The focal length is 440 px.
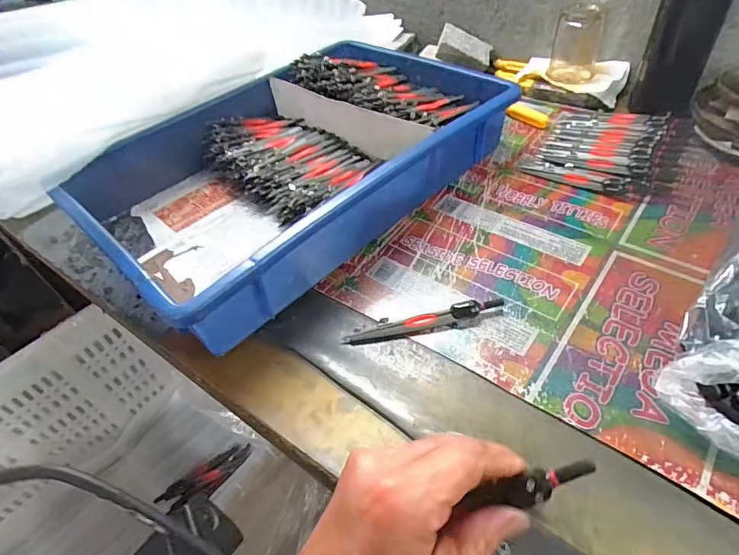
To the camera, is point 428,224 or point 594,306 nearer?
point 594,306

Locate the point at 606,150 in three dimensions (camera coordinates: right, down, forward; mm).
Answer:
(252, -135, 469)

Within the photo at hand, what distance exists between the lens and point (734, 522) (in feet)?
0.800

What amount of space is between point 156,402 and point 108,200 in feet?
1.217

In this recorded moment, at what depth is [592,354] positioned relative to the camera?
1.074ft

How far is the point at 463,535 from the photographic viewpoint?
0.613ft

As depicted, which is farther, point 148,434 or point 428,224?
point 148,434

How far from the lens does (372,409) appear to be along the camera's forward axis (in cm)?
31.3

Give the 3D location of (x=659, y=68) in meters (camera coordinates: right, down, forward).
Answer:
(0.335, -0.242, 0.509)

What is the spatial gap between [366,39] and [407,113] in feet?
0.857

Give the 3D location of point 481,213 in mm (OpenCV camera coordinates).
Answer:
(114, -65, 447)

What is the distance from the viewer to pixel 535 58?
624 millimetres

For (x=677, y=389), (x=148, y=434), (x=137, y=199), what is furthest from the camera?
(x=148, y=434)

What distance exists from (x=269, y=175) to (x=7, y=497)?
548 millimetres

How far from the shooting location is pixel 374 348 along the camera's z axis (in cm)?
34.9

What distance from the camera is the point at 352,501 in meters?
0.174

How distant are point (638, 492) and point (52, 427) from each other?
0.670m

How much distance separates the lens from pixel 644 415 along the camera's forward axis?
0.292 metres

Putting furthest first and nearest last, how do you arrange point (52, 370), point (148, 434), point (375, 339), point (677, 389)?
1. point (148, 434)
2. point (52, 370)
3. point (375, 339)
4. point (677, 389)

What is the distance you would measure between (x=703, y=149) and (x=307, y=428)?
507 mm

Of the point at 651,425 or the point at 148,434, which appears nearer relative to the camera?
the point at 651,425

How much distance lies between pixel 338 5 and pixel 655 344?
552mm

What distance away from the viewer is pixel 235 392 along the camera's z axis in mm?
332
